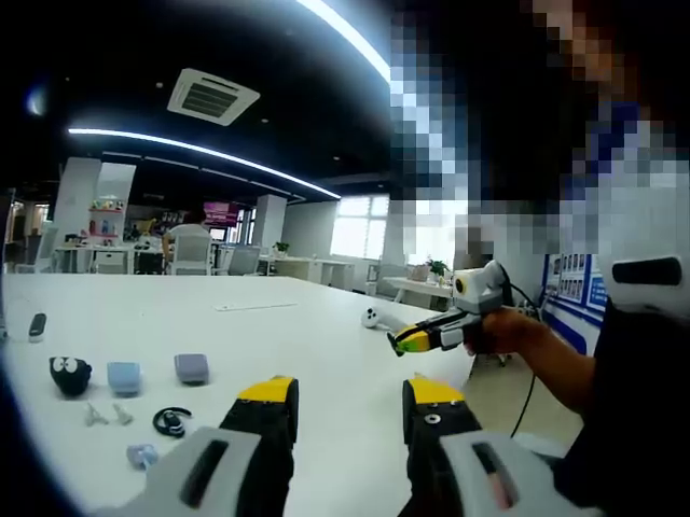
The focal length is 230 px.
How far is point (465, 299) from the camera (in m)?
0.316
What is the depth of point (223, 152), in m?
3.158
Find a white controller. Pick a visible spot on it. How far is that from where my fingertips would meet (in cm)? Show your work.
Where the fingertips would meet: at (345, 360), depth ≈ 12.4 cm
White controller: at (374, 317), depth ≈ 60.2 cm
Forward = object depth - fingertip depth = 60.2 - 12.4 = 47.8 cm
Right of the fingertips ≈ 7.0 cm
Down from the fingertips ≈ 6.8 cm
Straight-line distance = sqrt(forward^2 + right^2 + down^2) = sqrt(47.8^2 + 7.0^2 + 6.8^2) = 48.8 cm
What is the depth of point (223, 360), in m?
0.307
